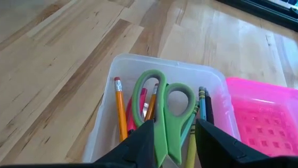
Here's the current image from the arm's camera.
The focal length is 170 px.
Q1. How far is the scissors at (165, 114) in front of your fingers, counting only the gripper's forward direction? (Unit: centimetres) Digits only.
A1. 4.4

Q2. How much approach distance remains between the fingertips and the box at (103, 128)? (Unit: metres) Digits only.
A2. 0.059

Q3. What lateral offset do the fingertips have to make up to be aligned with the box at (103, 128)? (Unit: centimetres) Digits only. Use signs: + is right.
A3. -6.5

